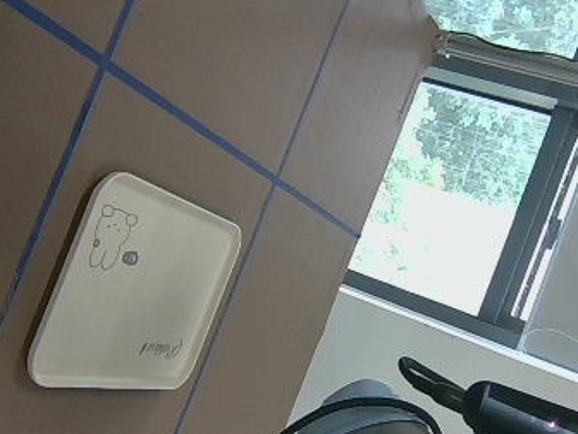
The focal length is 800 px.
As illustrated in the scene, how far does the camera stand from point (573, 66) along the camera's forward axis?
1.32m

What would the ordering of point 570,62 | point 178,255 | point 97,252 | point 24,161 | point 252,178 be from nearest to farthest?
1. point 24,161
2. point 97,252
3. point 178,255
4. point 252,178
5. point 570,62

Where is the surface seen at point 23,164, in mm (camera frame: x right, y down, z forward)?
(-221, -43, 681)

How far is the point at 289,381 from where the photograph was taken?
137.0 centimetres

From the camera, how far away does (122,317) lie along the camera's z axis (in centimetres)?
86.8

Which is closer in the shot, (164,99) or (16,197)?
(16,197)

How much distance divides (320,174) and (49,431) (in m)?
0.56

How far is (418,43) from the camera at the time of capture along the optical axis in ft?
4.55

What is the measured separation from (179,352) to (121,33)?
16.74 inches

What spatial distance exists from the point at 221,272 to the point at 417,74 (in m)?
0.60

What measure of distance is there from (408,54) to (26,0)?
0.84 meters

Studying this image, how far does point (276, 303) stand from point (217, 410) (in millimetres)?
182

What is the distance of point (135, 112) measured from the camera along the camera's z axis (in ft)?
2.58

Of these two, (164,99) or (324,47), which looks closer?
(164,99)

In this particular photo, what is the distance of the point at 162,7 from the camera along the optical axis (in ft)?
2.54

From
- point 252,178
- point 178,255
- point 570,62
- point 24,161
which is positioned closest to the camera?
point 24,161

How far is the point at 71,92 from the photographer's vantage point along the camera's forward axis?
27.75 inches

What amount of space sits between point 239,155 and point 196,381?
31.4 centimetres

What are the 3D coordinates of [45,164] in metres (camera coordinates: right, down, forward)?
(-0.210, -0.045, 0.704)

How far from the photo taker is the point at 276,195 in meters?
1.10

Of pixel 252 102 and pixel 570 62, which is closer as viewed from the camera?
pixel 252 102

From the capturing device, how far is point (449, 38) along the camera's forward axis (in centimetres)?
142.0

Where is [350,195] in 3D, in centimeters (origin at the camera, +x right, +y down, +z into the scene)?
(10.2, -3.6, 133.4)
